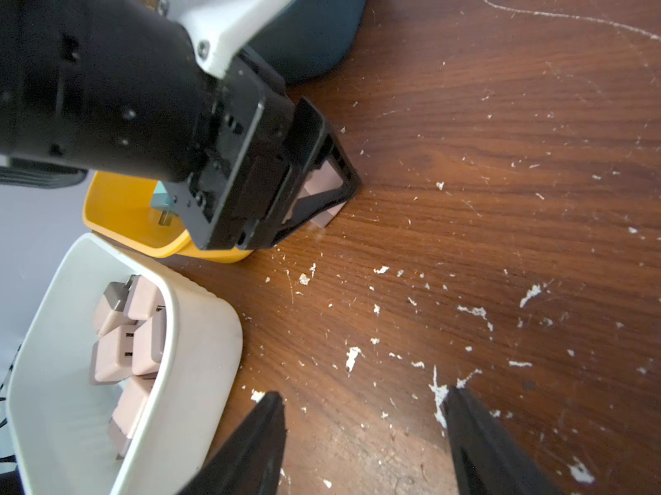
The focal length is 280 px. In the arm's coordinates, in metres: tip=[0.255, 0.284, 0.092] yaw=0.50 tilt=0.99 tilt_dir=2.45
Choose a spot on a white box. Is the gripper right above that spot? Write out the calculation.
White box: pixel (58, 409)
Where the gripper would land: (423, 399)
Gap right in the picture ≈ -0.342 m
Gap up in the picture ≈ -0.017 m
Picture right, in the arm's axes = (cos(yaw), sin(yaw)) = (cos(0.50), sin(0.50)) = (0.878, 0.479)
Picture up, in the arm's axes = (-sin(yaw), cos(yaw)) = (-0.479, 0.878)
Move = gap right · picture right + gap up · picture up = -0.342 · (0.878, 0.479) + (-0.017) · (-0.479, 0.878) = (-0.292, -0.179) m
Target = tip + move = (0.255, 0.284) + (-0.292, -0.179) = (-0.037, 0.105) m
Distance to move = √((-0.292)² + (-0.179)²) = 0.342 m
Lined up (within 0.02 m)? 0.342 ≥ 0.02, so no
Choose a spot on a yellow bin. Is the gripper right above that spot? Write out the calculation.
Yellow bin: pixel (119, 213)
Where the gripper would land: (423, 399)
Gap right in the picture ≈ -0.328 m
Gap up in the picture ≈ 0.173 m
Picture right, in the arm's axes = (cos(yaw), sin(yaw)) = (cos(0.50), sin(0.50)) = (0.878, 0.479)
Picture up, in the arm's axes = (-sin(yaw), cos(yaw)) = (-0.479, 0.878)
Move = gap right · picture right + gap up · picture up = -0.328 · (0.878, 0.479) + 0.173 · (-0.479, 0.878) = (-0.371, -0.005) m
Target = tip + move = (0.255, 0.284) + (-0.371, -0.005) = (-0.116, 0.279) m
Distance to move = √((-0.371)² + (-0.005)²) = 0.371 m
Lined up (within 0.02 m)? 0.371 ≥ 0.02, so no
